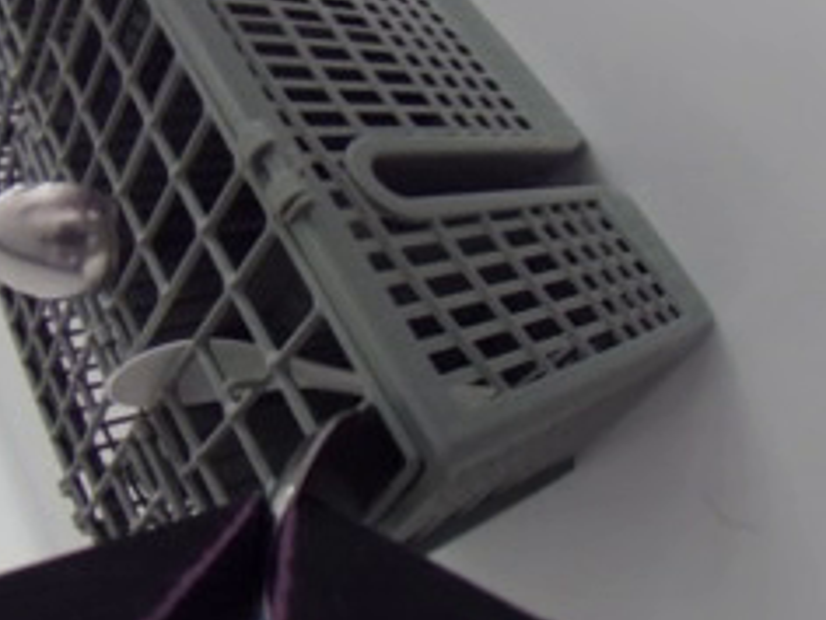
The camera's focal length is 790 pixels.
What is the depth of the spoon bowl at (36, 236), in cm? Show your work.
Physical size ~ 2.6 cm
Opposite edges: (45, 183), (45, 299)
Size in pixels = 299 - 183 = 116 px
Distance from the camera = focal length * physical size / size in pixels = 790 * 2.6 / 116 = 17.7 cm
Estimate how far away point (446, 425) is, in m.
0.12
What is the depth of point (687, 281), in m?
0.19
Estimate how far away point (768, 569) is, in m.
0.19
